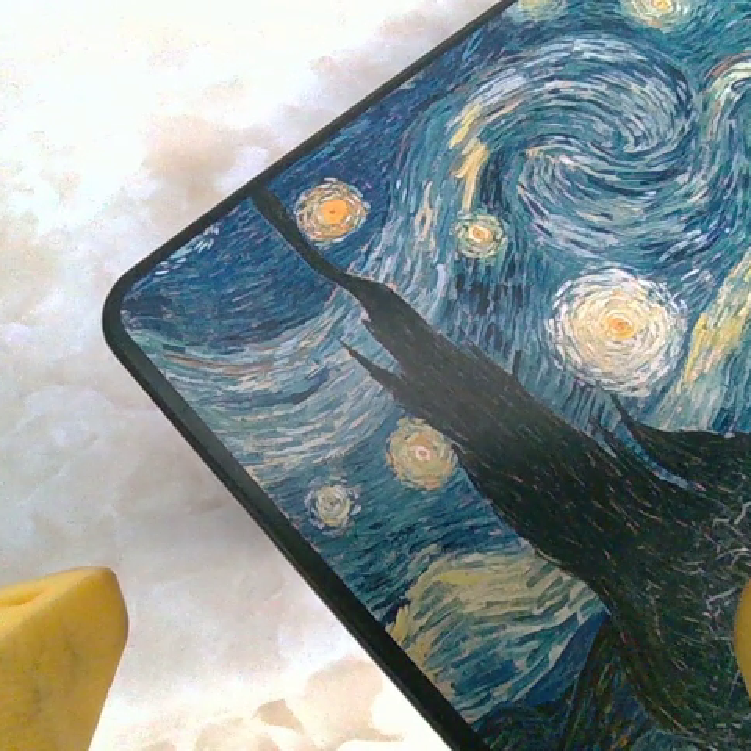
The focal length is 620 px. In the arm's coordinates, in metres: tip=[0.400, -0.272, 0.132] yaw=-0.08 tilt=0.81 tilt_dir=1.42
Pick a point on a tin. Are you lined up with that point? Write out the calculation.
Tin: at (562, 344)
Where the gripper would land, going straight down: (420, 605)
Error right in the image ≈ 0.031 m
Error up in the image ≈ 0.055 m
Image right, in the arm's axes = (cos(yaw), sin(yaw)) = (cos(-0.08), sin(-0.08)) = (0.997, -0.080)
Image up, in the arm's axes = (-sin(yaw), cos(yaw)) = (0.080, 0.997)
Move = error right × image right + error up × image up = 0.031 × (0.997, -0.080) + 0.055 × (0.080, 0.997) = (0.035, 0.052) m
Target = tip + move = (0.400, -0.272) + (0.035, 0.052) = (0.435, -0.220) m
Distance to move = √(0.035² + 0.052²) = 0.063 m
Lined up (within 0.02 m)? 0.063 ≥ 0.02, so no
